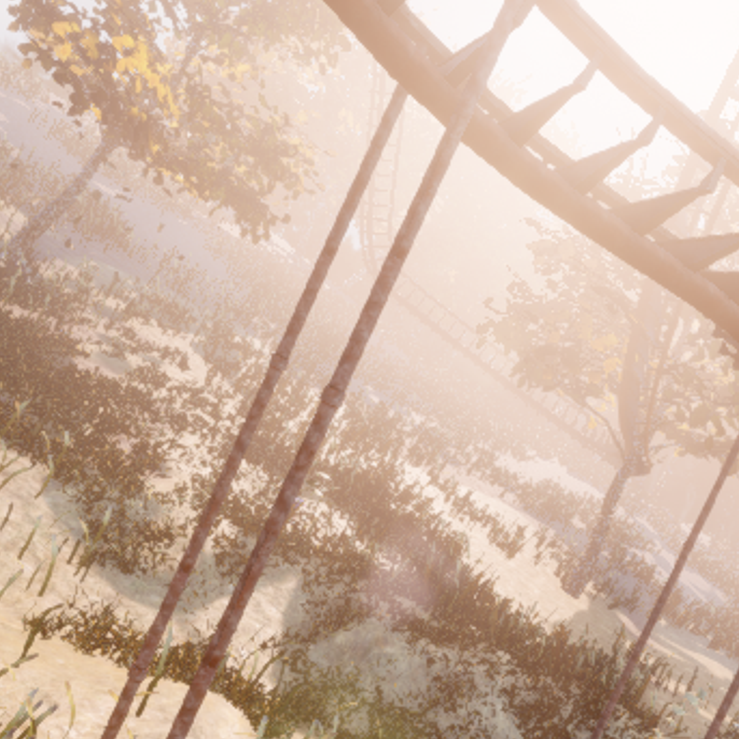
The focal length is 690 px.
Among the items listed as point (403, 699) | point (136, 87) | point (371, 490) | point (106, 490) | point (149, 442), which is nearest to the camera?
point (403, 699)

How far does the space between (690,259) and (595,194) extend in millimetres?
1637

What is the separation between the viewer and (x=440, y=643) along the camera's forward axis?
1531 cm

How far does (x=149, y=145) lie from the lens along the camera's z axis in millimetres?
22330

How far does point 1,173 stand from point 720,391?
111 feet

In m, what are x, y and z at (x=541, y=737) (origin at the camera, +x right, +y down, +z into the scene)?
(3.79, 8.08, 13.91)

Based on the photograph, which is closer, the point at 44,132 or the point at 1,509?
the point at 1,509

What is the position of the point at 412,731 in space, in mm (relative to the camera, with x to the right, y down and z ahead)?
(880, 7203, 12936)

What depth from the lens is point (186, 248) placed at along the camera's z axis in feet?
151

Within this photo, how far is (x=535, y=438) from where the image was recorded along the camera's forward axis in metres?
60.6

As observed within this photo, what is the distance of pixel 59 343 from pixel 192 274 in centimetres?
1732

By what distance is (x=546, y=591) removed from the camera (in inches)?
1000

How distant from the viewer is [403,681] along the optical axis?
1424 cm

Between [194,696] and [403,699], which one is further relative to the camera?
[403,699]

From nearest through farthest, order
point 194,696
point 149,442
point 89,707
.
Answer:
1. point 194,696
2. point 89,707
3. point 149,442

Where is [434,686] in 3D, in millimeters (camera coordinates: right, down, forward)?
(1456, 7001, 14415)

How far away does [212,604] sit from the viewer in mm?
14342

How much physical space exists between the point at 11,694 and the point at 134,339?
20.1 metres

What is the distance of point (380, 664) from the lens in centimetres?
1437

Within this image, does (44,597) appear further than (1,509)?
No

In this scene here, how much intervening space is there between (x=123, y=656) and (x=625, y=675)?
973cm

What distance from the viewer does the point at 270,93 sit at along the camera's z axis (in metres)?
58.9

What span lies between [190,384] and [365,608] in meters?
13.4
